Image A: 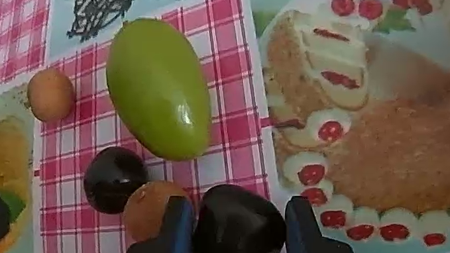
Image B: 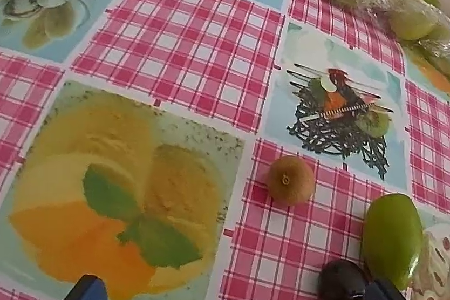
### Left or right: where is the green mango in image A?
Left

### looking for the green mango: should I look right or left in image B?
Right

